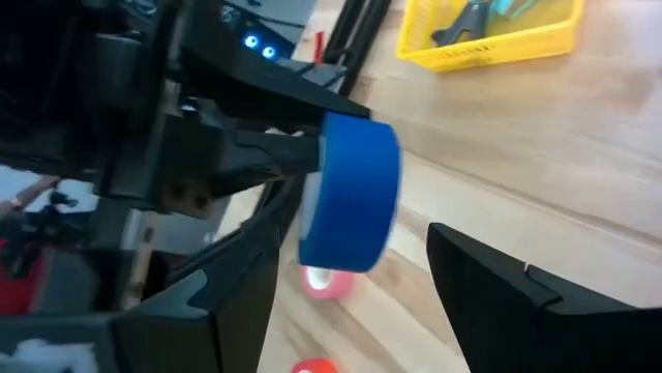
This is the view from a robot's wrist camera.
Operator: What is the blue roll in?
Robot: The blue roll is in the jaws of a black gripper.
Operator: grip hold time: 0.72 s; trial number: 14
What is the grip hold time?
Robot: The grip hold time is 0.72 s.
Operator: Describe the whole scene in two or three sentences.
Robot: A black robot gripper holds a blue roll above a light wooden surface. A pink roll and a red object lie on the surface below, and a yellow basket with tools in it sits at the top. Two more black gripper fingers reach in from the bottom of the view.
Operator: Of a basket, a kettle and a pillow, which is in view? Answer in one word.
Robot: Basket
Operator: How far are the gripper fingertips from the blue roll at (351, 191) (mm)? Just the number.
Robot: 19
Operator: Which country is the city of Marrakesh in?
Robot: Morocco
